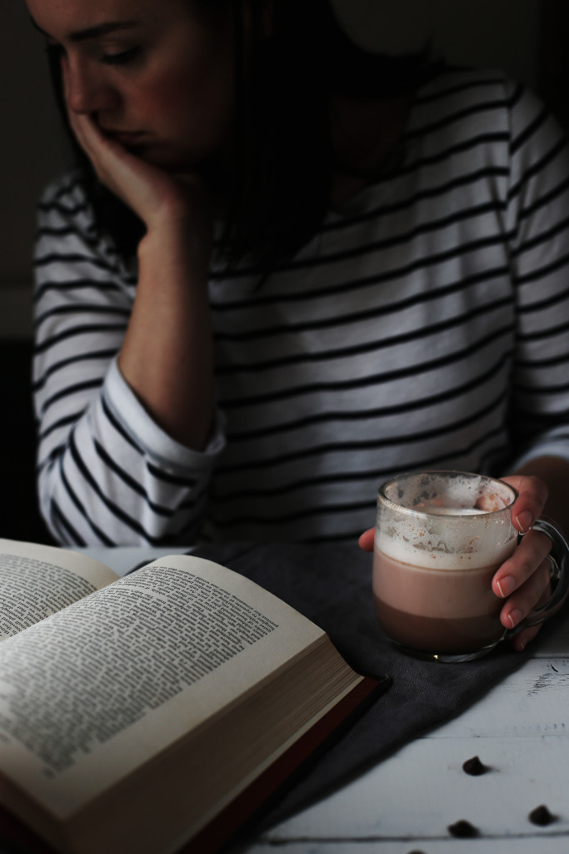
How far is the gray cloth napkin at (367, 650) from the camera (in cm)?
58.1
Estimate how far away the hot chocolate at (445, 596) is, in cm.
56.8
